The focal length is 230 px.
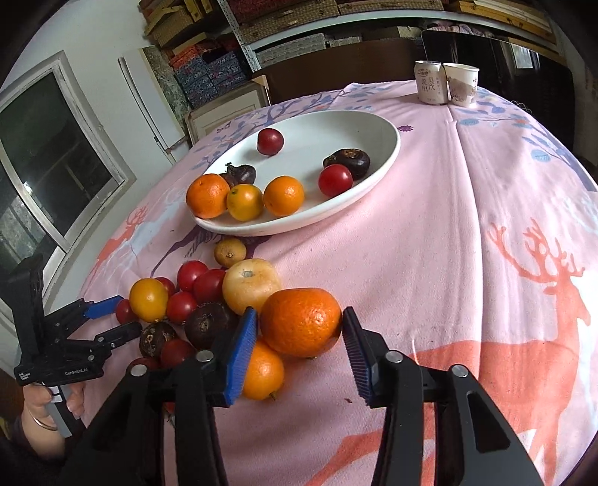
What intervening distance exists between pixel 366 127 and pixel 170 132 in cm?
153.8

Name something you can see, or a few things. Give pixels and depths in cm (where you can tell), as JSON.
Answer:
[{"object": "paper cup", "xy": [461, 84]}, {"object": "white oval plate", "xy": [373, 123], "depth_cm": 24.9}, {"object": "can", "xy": [429, 82], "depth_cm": 28.9}, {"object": "large orange", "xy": [301, 321], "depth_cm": 10.8}, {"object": "pink deer-print tablecloth", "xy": [448, 224], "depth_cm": 15.4}]

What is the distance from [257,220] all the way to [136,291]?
0.131m

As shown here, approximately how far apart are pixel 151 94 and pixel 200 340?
168.1 cm

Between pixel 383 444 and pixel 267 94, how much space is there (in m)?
1.393

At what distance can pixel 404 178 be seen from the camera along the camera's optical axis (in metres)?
0.206

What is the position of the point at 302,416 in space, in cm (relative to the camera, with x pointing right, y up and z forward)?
(0.1, -9.0, 10.6)

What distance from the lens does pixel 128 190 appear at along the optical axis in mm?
1047

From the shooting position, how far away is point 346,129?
0.942ft

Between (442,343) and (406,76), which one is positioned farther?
(406,76)

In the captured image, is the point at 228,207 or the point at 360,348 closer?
the point at 360,348

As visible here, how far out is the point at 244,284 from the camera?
0.472 feet

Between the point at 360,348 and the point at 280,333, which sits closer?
the point at 360,348

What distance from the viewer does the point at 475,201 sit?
15.5 cm

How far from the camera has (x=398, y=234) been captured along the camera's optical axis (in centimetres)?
16.7

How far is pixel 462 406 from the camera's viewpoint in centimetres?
4.6

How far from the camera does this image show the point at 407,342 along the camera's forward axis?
4.52 inches

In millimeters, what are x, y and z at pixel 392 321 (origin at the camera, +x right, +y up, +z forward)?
(55, -40, 126)
